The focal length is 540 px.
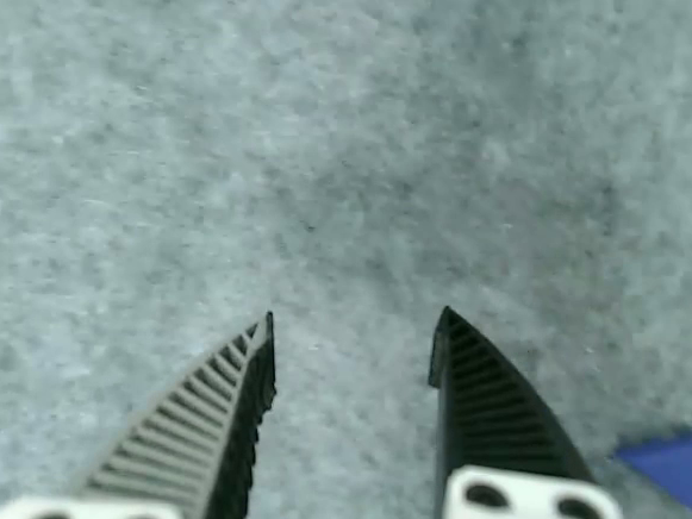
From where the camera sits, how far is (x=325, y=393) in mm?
174

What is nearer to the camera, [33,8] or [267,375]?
[267,375]

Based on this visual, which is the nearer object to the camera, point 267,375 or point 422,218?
point 267,375

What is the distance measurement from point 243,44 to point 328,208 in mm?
55

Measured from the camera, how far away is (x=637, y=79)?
6.13 inches

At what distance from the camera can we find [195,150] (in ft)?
0.546

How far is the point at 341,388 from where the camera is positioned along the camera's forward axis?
0.174 meters

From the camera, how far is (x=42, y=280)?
174mm

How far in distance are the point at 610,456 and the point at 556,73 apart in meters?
0.118

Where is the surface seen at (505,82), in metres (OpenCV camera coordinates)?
(0.046, -0.051, 0.158)

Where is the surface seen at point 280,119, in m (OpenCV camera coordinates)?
(-0.020, -0.043, 0.163)

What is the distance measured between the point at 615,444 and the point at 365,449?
7.8 cm

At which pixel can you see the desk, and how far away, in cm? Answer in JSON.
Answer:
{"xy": [315, 116], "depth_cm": 16.3}

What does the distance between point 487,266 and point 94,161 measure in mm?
127

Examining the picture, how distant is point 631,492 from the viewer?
174mm

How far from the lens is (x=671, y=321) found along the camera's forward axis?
0.165 metres

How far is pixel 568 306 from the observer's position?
0.544 feet
